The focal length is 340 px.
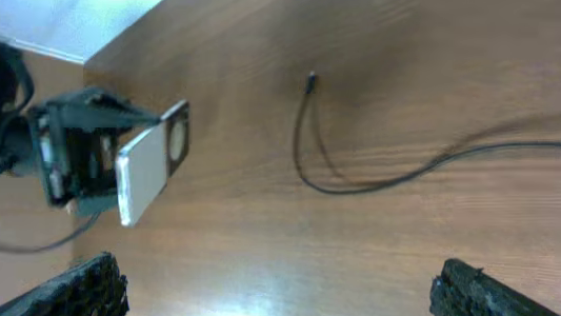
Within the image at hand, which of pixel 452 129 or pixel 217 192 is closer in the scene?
pixel 452 129

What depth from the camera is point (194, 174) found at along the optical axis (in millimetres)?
571

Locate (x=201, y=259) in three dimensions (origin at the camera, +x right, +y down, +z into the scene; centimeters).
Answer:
(-12.3, 15.8, 53.8)

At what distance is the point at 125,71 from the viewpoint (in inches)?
31.56

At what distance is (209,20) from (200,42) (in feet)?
0.136

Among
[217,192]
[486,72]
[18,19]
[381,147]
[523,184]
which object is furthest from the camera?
[18,19]

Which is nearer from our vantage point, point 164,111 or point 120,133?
point 120,133

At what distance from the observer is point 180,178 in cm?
59.8

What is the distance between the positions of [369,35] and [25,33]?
2.843 feet

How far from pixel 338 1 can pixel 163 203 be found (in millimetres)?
451

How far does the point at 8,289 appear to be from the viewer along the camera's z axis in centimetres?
80.2

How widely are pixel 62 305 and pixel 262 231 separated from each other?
1.277 feet

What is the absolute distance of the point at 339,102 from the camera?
394 millimetres

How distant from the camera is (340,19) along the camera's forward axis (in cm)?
40.4

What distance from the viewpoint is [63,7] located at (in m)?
0.725

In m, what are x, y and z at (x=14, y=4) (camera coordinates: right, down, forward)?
(-0.566, -0.325, 0.712)

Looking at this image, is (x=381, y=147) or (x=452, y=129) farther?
(x=381, y=147)

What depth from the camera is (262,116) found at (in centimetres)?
47.5

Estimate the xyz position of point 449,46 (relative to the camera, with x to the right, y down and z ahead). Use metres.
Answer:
(0.160, -0.105, 0.317)

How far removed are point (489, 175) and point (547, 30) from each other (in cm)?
12.5

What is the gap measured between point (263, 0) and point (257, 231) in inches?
13.16

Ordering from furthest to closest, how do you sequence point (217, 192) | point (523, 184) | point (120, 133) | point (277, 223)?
point (217, 192) > point (277, 223) > point (120, 133) > point (523, 184)

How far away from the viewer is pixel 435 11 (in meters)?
0.329
